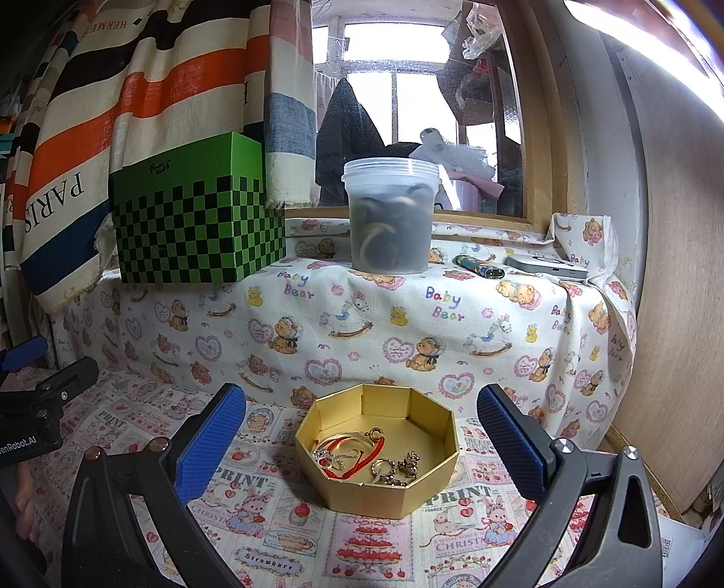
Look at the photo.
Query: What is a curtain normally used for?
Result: It is used to cover a window to block light or give privacy.
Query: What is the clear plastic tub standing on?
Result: A ledge covered with Baby Bear cloth
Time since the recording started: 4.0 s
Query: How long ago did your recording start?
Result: 4.0 seconds ago
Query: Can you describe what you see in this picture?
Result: Your gripper's open jaws are around a gold octagonal box holding jewelry on a table with a printed cloth, with a green checkered box and a plastic tub on a ledge behind it, near a window and a striped curtain.
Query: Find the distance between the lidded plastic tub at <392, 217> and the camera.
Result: Around 9 inches.
